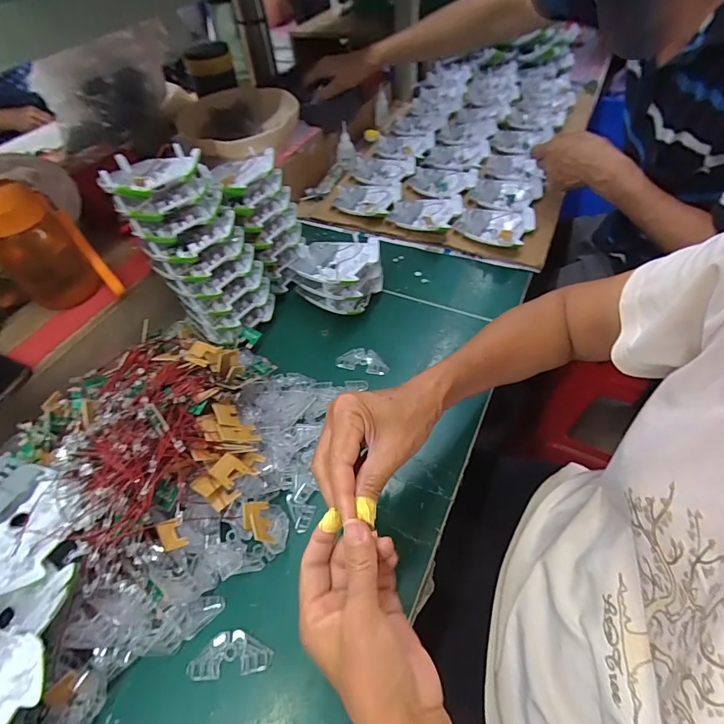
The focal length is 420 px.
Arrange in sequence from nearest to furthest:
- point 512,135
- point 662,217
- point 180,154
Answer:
point 180,154, point 662,217, point 512,135

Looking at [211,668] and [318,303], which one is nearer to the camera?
[211,668]

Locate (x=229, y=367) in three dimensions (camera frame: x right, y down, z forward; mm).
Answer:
(-137, 6, 434)

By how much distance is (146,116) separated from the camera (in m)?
0.759

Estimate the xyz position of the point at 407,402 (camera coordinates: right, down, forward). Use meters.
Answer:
(0.034, 0.030, 0.311)

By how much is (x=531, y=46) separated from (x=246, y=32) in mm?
694

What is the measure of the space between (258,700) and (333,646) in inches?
5.06

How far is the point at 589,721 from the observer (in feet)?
1.089

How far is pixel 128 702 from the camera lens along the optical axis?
32.5 centimetres

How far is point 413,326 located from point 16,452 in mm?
452

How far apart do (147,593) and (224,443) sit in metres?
0.131

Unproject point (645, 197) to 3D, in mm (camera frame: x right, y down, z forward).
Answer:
(386, -223, 570)

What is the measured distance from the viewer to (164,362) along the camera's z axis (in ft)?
1.404

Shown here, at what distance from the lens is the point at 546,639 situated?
0.367 meters

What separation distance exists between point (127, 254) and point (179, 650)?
472 millimetres

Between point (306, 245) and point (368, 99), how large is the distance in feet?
1.740

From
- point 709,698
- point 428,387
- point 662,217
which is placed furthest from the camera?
point 662,217

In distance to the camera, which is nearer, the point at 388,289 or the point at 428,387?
the point at 428,387

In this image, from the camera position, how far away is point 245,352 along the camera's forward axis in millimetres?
523

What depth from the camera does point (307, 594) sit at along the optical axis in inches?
11.08

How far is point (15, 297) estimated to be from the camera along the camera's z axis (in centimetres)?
48.4

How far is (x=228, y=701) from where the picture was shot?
32.3cm

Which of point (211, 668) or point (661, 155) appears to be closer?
point (211, 668)
